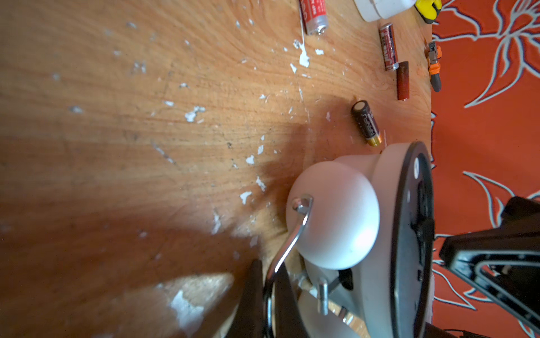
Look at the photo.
Q: Going to the thin metal handle at pixel x=302, y=204 after the small brown cylinder at pixel x=404, y=81, would the gripper head right or left?
Options: left | right
A: left
Q: Would pushing the small brown cylinder at pixel x=404, y=81 away from the thin metal handle at pixel x=302, y=204 send it rightward in this image?
Options: no | yes
A: yes
Q: Would panning the wrist camera slightly right bring the black-and-gold battery at pixel x=360, y=110 nearer the image centre?
Options: yes | no
A: yes
Q: In a per-half count of items, which half's total, right or left, does the black-and-gold battery at pixel x=360, y=110 add to?
Options: left | right
A: right
